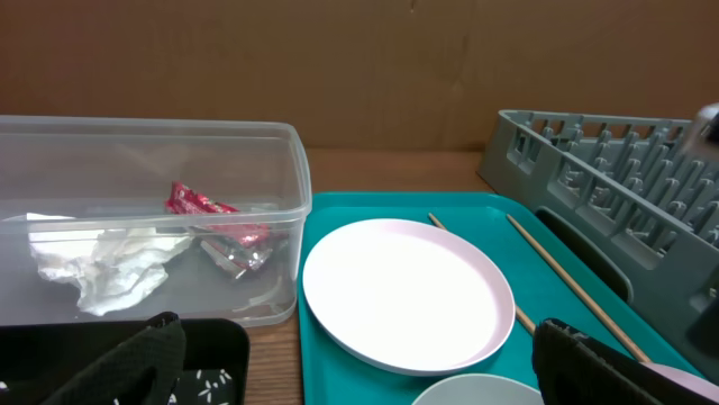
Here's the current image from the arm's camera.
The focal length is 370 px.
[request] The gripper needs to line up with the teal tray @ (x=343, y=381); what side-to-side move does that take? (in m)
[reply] left 0.012 m
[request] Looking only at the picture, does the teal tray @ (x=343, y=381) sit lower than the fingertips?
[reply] yes
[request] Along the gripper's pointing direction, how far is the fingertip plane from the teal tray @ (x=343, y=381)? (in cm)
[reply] around 10.4 cm
